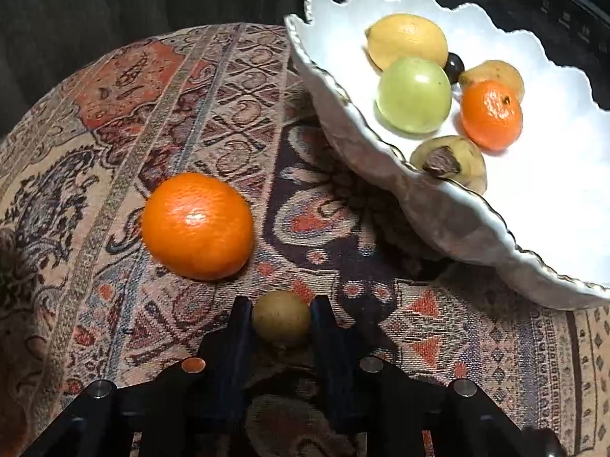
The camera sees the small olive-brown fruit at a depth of 108 millimetres.
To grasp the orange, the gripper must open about 45 millimetres.
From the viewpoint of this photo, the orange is 107 millimetres away.
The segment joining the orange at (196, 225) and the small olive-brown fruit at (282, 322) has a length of 45 millimetres.
